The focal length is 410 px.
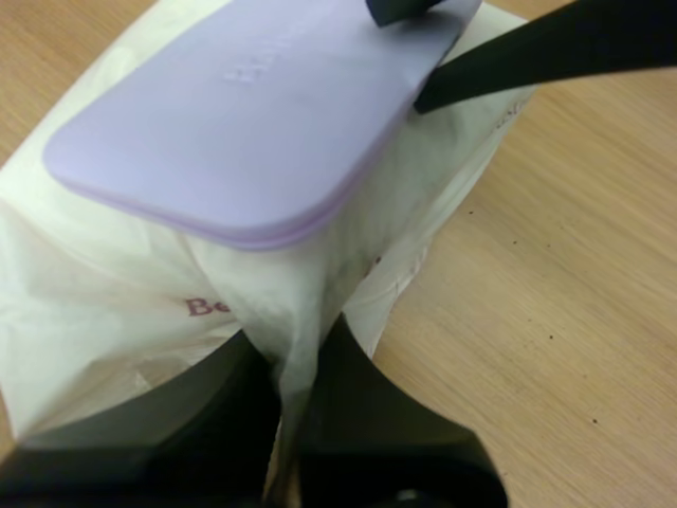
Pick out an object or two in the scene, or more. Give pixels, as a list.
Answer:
- pack (128, 319)

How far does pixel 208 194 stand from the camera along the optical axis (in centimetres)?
7.2

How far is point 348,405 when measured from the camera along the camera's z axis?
7.1 centimetres

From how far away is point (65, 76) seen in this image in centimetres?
17.2

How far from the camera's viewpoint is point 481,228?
0.18 m

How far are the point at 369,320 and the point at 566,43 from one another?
110 millimetres

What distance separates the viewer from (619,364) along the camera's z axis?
0.547 feet

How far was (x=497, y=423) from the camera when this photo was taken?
5.83 inches

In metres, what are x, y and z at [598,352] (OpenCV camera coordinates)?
(0.104, 0.041, 0.167)

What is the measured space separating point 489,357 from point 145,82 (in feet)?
0.47

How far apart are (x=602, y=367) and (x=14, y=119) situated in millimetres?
254

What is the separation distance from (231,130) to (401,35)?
0.143 ft

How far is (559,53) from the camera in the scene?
0.215 feet

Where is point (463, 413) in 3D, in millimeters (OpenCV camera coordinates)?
(42, 58, 147)

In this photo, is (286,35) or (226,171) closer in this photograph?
(226,171)

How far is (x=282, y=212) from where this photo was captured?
68mm

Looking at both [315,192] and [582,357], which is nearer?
[315,192]

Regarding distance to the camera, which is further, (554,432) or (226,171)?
(554,432)
